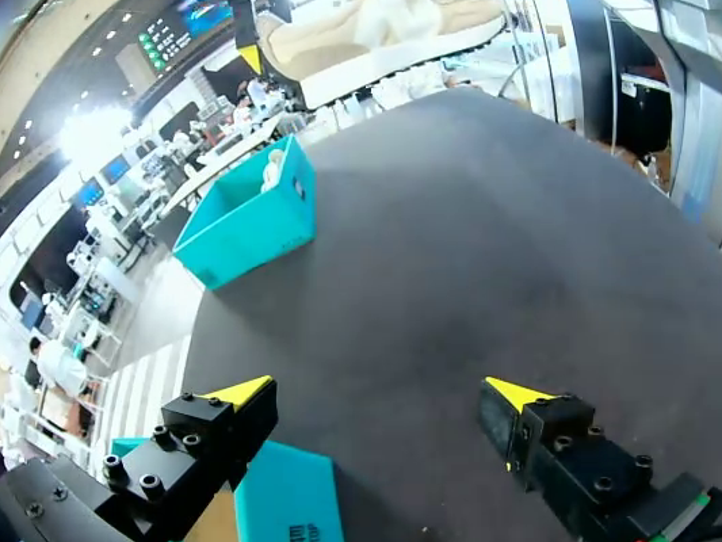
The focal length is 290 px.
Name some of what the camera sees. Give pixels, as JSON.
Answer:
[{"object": "shoe", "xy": [382, 23]}]

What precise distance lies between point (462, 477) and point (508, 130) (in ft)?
2.281

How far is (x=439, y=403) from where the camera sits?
0.272m

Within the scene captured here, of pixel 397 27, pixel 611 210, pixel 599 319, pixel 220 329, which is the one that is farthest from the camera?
pixel 220 329

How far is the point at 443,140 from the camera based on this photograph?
643 mm

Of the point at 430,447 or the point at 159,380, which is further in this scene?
the point at 159,380

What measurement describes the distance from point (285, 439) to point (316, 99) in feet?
1.259

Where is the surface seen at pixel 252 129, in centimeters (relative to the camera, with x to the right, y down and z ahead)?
(-127.7, -163.3, 287.2)

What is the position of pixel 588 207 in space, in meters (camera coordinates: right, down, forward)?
(0.354, -0.101, 0.337)

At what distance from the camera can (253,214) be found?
510mm

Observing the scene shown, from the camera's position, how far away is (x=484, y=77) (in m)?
3.096

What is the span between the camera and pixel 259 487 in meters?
0.164

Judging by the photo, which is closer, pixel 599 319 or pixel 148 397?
pixel 599 319

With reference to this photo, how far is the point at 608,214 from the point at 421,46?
1.187ft

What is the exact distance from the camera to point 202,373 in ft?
1.493

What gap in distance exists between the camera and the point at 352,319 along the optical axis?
398 millimetres

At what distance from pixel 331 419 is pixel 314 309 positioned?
17.9 cm

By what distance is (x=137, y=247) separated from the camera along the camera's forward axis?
15.248 ft
